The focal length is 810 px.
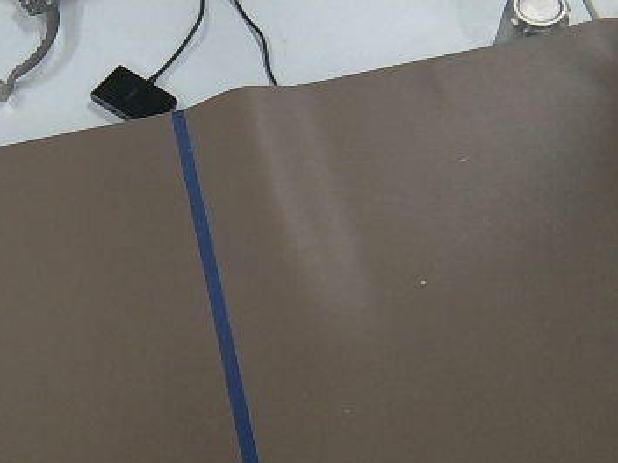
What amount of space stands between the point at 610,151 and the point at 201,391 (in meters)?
0.34

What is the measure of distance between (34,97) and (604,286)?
0.54m

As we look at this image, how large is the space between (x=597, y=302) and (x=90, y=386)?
1.123ft

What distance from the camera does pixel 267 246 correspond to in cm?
58.3

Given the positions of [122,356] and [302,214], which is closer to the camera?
[122,356]

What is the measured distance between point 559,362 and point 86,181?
358 mm

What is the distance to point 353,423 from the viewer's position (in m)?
0.52

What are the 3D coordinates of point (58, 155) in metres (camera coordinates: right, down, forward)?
(-0.194, -0.060, 0.623)

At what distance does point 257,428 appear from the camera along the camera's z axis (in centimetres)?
51.7

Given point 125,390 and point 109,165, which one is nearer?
point 125,390

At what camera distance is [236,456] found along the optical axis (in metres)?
0.51

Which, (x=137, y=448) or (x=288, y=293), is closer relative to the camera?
(x=137, y=448)

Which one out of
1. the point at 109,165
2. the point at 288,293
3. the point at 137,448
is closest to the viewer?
the point at 137,448

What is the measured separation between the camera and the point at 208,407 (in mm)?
523

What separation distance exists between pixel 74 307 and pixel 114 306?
0.03 meters

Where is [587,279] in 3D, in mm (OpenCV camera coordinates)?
(185, 33, 570)

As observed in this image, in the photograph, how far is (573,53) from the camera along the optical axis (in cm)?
66.6

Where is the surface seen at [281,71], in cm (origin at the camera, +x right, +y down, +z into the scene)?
(-2.7, -15.3, 79.7)

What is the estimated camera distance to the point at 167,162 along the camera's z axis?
0.62 metres

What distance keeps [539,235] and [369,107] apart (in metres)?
0.16

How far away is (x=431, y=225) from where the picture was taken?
0.59 m

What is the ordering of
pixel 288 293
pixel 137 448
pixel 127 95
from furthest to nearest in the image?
pixel 127 95
pixel 288 293
pixel 137 448

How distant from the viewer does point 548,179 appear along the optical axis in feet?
2.00
